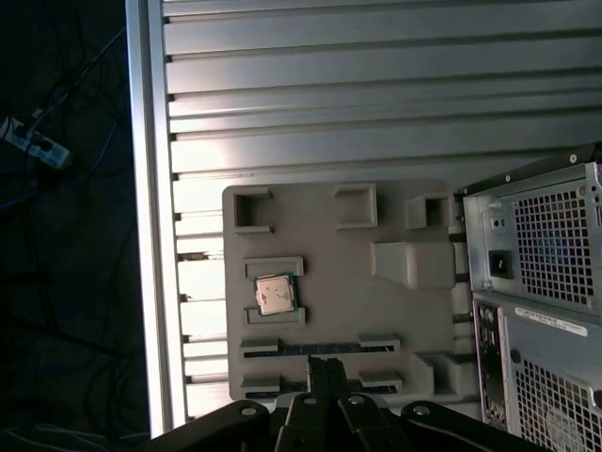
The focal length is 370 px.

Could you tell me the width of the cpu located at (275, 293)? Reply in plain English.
Edge to edge, the cpu located at (275, 293) spans 3.6 centimeters.

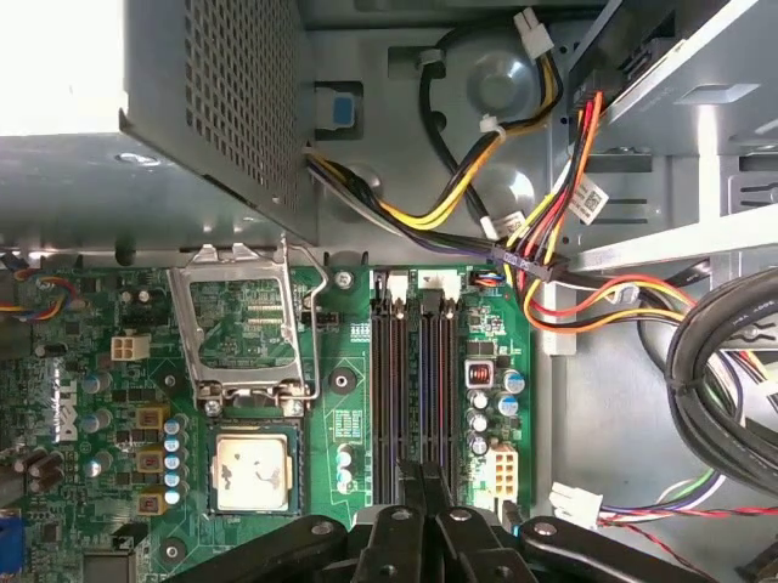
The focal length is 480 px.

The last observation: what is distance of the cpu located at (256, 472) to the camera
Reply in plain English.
Along the camera's viewing axis, the cpu located at (256, 472) is 20.0 centimeters out.

